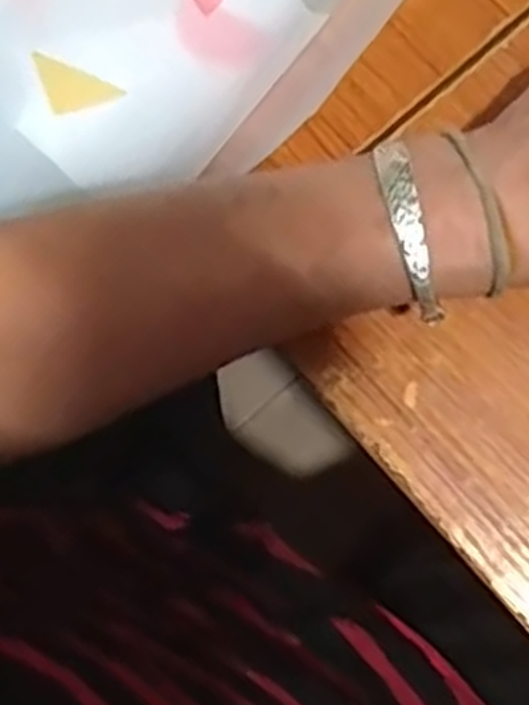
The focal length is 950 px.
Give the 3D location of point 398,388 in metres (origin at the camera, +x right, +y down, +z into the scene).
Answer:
(0.052, 0.013, 0.364)

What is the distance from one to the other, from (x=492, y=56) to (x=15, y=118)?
0.192m

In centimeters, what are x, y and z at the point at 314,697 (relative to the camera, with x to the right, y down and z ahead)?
(2.1, 13.0, 37.7)

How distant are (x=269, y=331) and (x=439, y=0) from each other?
16.4 cm

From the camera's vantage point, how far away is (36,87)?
0.380 m

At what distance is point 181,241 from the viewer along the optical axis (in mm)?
305

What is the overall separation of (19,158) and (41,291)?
0.109 metres

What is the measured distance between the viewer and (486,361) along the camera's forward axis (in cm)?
36.0

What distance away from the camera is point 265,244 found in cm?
29.8

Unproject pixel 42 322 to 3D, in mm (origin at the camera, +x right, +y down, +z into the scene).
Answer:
(-66, -10, 303)

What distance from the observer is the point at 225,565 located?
45.2 centimetres

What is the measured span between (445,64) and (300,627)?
24.9cm

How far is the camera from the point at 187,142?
14.81 inches

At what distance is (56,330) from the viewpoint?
304mm

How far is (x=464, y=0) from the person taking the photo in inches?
14.78

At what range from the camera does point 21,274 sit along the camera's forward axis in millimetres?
306

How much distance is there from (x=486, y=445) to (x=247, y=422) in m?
0.601
